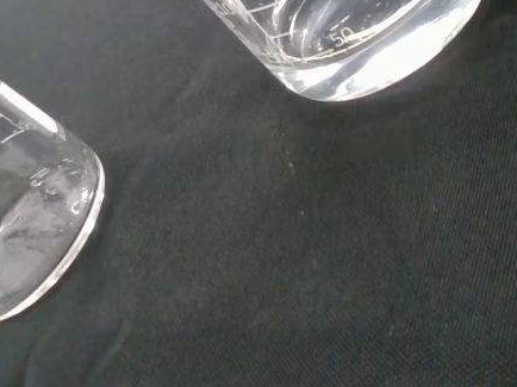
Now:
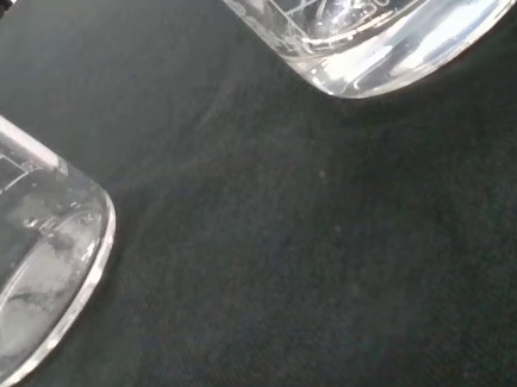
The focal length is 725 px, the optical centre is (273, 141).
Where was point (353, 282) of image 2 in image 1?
[312, 257]
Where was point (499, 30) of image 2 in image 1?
[439, 61]
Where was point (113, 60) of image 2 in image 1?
[89, 15]
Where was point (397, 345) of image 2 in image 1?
[343, 309]
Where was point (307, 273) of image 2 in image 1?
[277, 246]
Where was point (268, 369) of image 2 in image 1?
[245, 318]
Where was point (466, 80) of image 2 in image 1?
[408, 102]
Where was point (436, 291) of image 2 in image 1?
[374, 271]
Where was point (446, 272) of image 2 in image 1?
[382, 257]
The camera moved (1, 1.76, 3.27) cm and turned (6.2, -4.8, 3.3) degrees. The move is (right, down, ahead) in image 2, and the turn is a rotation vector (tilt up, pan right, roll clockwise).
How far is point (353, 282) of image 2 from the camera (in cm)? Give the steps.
In image 1: (312, 257)
Lens distortion: small
Without the rotation = (312, 257) rotated by (-6.2, 4.8, -3.3) degrees = (384, 336)
Parallax in y = 336 - 282 = 54 px
Pixels from centre = 336 - 141 = 195 px
Depth = (focal length * move down - pixels from centre * move ahead) / parallax = (725 * 1.76 - 195 * 3.27) / 54 = (1276 - 637.65) / 54 = 638.35 / 54 = 11.8 cm
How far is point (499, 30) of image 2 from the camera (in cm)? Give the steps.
In image 1: (439, 61)
Lens distortion: small
Without the rotation = (439, 61) rotated by (-6.2, 4.8, -3.3) degrees = (500, 128)
Parallax in y = 128 - 30 = 98 px
Pixels from centre = 128 - 141 = -13 px
Depth = (focal length * move down - pixels from centre * move ahead) / parallax = (725 * 1.76 - (-13) * 3.27) / 98 = (1276 - (-42.51)) / 98 = 1318.51 / 98 = 13.5 cm
